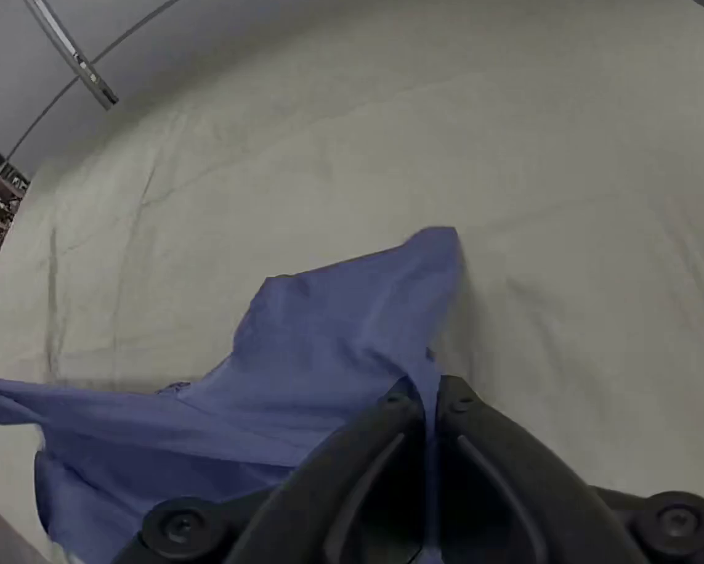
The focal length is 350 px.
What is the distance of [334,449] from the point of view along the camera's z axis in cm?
7.6

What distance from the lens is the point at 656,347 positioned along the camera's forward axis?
0.547 feet

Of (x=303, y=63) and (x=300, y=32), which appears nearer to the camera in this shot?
(x=303, y=63)

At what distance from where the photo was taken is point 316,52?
463mm

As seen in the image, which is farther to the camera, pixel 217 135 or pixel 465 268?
pixel 217 135

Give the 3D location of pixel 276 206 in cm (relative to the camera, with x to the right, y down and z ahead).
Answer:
(-7.7, -7.3, 34.2)

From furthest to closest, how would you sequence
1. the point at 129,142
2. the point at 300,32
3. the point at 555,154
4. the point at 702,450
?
the point at 129,142 > the point at 300,32 > the point at 555,154 > the point at 702,450

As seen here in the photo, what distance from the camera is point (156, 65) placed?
1099 mm

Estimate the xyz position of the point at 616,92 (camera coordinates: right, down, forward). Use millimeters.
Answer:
(260, -188, 244)

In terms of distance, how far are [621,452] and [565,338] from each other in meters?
0.086

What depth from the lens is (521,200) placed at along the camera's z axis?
244 millimetres

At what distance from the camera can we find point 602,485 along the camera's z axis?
154mm

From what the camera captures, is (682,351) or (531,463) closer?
(531,463)

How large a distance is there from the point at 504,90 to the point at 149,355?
462mm

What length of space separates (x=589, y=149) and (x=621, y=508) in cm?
29.0

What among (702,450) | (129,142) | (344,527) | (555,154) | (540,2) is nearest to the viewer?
(344,527)

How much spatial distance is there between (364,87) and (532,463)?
414 millimetres

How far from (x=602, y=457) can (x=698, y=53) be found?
0.485 m

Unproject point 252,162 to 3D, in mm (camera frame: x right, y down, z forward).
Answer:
(-121, -135, 389)

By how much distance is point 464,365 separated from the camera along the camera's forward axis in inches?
8.58

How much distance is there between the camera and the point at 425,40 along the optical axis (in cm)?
38.0

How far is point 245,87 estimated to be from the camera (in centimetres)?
49.3

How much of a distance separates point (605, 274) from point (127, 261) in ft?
1.729
